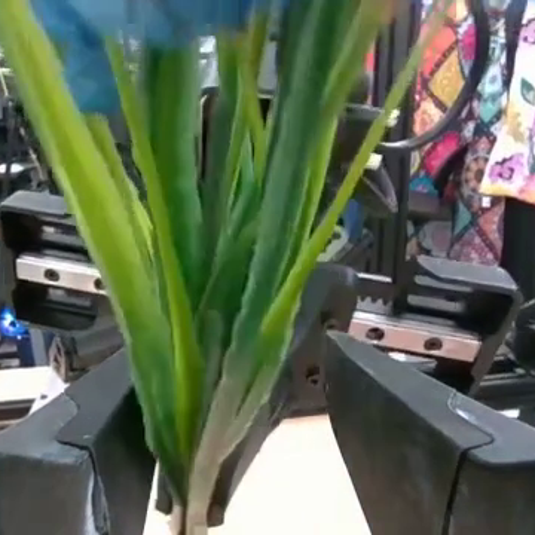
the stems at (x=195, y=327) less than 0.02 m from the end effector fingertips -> Nope
